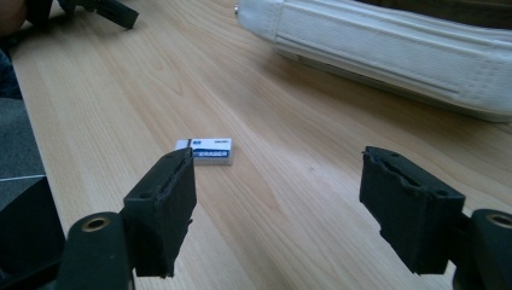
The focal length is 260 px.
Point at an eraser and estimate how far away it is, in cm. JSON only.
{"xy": [204, 150], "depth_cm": 19.1}
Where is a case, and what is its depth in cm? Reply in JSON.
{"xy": [387, 51], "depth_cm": 14.9}
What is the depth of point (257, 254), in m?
0.156
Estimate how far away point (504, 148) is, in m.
0.187
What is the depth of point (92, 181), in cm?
19.6
